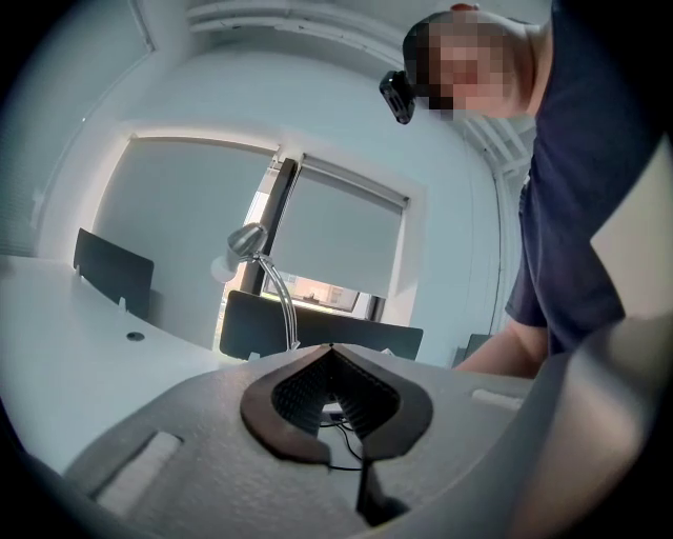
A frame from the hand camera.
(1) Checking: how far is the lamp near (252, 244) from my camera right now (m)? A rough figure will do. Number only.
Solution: 0.24
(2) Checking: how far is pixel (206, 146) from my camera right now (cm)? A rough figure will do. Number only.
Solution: 63
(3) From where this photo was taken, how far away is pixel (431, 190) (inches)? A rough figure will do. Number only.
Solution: 32
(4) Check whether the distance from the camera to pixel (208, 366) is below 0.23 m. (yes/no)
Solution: No.
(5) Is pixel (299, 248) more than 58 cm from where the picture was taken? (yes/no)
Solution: Yes.
